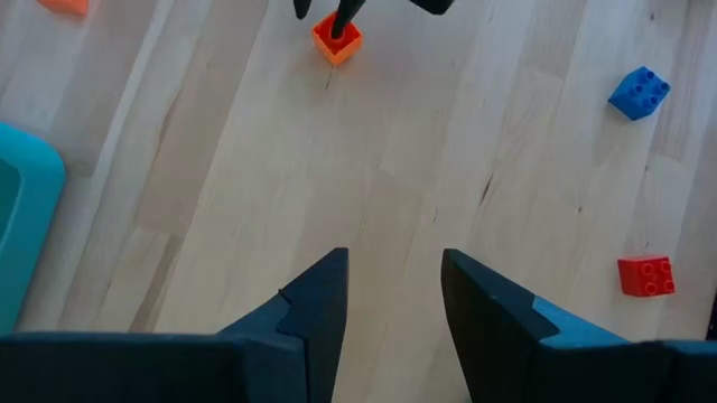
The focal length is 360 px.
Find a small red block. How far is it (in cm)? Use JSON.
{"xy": [645, 270], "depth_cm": 31.2}
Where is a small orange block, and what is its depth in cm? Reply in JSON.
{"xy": [340, 48], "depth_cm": 31.4}
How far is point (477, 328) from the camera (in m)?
0.080
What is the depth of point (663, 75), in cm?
34.6
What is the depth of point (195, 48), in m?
0.324
